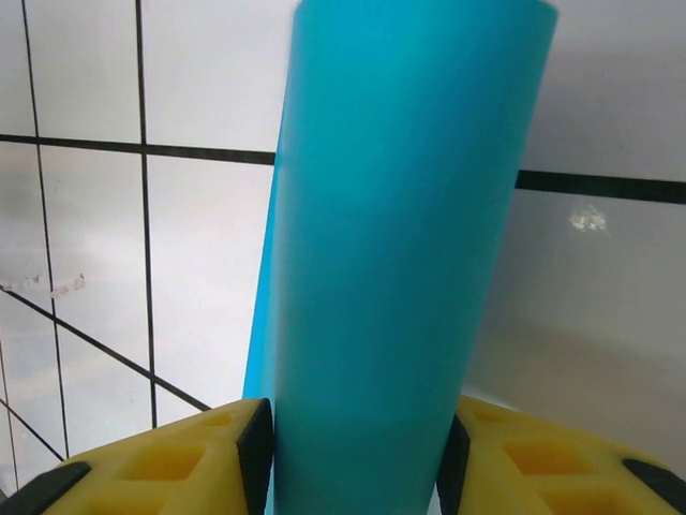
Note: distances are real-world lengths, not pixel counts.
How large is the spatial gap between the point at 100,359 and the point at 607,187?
0.770 feet

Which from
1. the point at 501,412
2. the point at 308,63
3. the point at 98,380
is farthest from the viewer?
the point at 98,380

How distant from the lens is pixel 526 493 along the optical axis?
5.5 centimetres

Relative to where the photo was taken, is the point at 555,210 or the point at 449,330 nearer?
the point at 449,330

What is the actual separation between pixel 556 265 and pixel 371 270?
0.050 metres

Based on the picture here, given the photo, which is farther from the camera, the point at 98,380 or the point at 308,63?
the point at 98,380

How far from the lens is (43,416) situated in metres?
0.283

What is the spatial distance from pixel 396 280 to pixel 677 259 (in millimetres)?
57

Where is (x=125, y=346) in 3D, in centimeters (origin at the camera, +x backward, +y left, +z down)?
(-20.1, 10.4, 4.0)

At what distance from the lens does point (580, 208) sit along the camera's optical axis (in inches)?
3.34

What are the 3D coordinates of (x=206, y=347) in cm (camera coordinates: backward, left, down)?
(-16.4, 5.3, 3.3)

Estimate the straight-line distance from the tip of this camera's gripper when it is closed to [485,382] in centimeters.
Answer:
3.4

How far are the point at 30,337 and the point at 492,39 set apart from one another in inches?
12.70

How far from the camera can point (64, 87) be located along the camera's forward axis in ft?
0.643

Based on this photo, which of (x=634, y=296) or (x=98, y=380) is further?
(x=98, y=380)

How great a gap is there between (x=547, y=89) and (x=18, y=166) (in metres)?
0.277

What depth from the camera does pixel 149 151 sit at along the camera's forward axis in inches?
6.52

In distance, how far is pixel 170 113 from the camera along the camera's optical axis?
0.154m

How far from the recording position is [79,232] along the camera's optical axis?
0.211 meters

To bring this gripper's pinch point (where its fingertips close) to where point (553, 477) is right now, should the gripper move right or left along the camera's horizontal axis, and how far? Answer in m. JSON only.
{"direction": "right", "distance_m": 0.027}

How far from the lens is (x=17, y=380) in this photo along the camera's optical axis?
302 mm

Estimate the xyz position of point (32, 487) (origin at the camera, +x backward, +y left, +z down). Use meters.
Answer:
(-0.059, 0.044, 0.032)

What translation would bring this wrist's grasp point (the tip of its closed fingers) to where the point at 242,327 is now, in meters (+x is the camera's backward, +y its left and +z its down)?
(-0.057, 0.037, -0.011)

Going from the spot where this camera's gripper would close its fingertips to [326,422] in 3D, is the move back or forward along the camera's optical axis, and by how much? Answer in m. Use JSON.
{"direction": "back", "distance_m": 0.021}

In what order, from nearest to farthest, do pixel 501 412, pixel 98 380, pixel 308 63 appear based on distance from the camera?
pixel 308 63 → pixel 501 412 → pixel 98 380

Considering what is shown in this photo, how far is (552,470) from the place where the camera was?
2.76 inches
